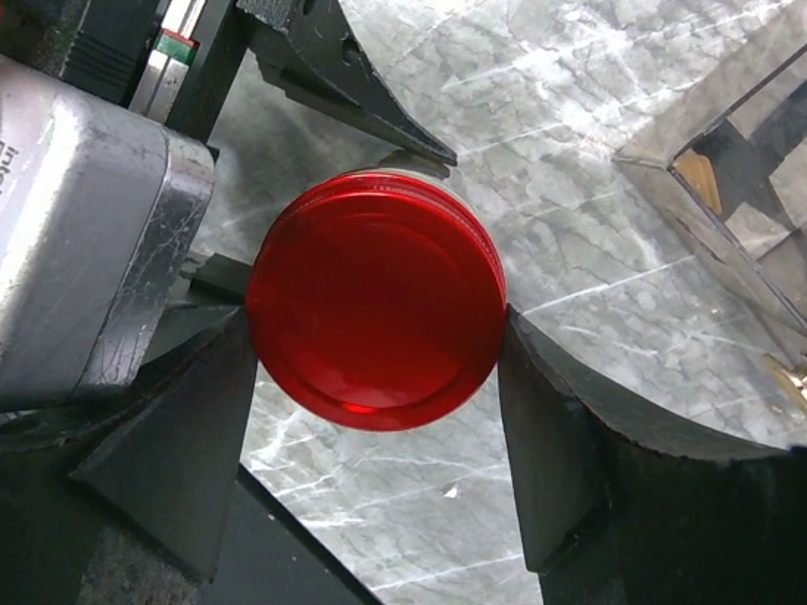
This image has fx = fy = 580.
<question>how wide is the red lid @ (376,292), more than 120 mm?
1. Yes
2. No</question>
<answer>2</answer>
